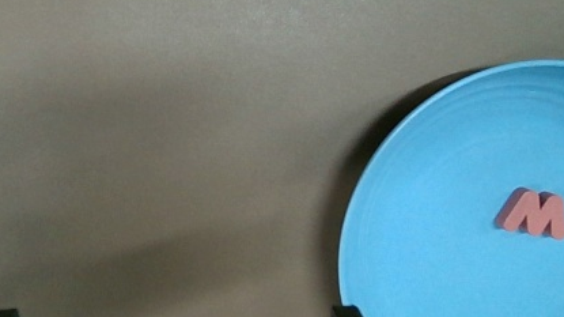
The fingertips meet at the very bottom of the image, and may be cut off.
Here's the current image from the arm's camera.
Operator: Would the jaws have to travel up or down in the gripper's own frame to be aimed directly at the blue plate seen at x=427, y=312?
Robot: Down.
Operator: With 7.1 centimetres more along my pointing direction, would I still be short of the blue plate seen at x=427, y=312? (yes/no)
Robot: Yes.
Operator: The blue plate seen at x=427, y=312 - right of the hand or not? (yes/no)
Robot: Yes.
